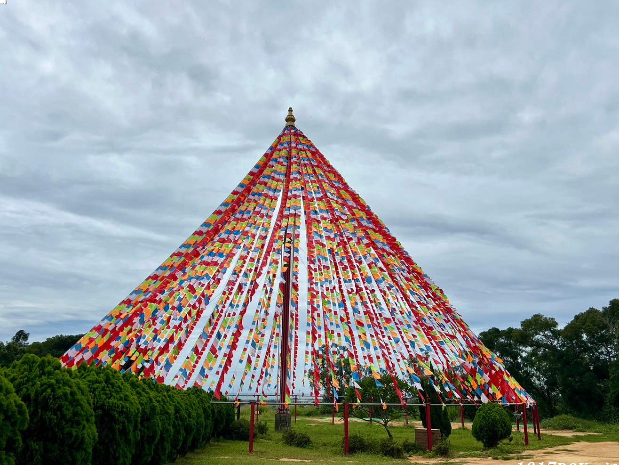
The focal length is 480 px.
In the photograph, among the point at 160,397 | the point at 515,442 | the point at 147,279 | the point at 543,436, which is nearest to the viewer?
the point at 160,397

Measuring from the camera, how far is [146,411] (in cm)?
761

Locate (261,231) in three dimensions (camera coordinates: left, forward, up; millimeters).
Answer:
(1246, 12652, 24)

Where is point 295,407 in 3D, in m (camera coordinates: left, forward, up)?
(0.57, 20.06, -7.26)

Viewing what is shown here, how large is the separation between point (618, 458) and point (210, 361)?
10.0 metres

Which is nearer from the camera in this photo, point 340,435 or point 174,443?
point 174,443

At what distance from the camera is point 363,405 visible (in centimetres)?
1141

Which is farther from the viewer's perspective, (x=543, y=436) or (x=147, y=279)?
(x=543, y=436)

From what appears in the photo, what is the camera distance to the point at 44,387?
556 centimetres

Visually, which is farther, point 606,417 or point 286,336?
point 606,417

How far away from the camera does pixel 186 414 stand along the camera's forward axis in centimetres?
980

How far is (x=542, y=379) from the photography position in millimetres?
31696

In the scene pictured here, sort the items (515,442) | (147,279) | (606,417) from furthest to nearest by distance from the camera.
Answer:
1. (606,417)
2. (515,442)
3. (147,279)

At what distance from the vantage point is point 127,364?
10.5 meters

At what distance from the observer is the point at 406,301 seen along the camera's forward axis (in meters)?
10.9

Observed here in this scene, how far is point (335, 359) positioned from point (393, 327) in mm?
3074

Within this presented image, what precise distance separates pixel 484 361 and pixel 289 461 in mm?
4790

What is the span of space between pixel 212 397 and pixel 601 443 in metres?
12.6

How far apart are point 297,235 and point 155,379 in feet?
23.2

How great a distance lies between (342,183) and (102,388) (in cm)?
843

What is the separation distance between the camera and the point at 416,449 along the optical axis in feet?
40.2

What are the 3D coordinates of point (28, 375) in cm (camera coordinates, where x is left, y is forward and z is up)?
(328, 569, -167)

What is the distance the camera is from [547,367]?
30573mm
